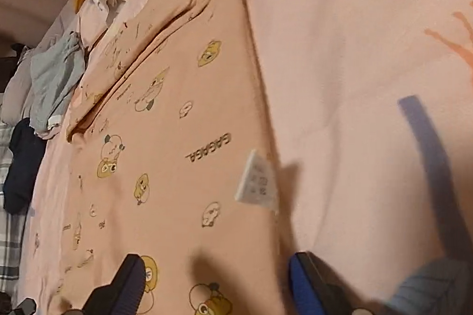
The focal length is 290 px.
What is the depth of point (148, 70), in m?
0.27
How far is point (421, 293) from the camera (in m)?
0.07
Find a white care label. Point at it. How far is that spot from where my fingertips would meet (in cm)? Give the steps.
Where the fingertips would meet: pixel (220, 268), depth ≈ 12.9 cm
White care label: pixel (258, 185), depth ≈ 12.2 cm
Forward = object depth - fingertip depth = 12.2 - 12.9 = -0.7 cm
Right of the fingertips ≈ 1.6 cm
Down from the fingertips ≈ -3.8 cm
Distance = √(forward² + right² + down²) = √((-0.7)² + 1.6² + (-3.8)²) = 4.2 cm
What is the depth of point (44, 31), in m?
1.31
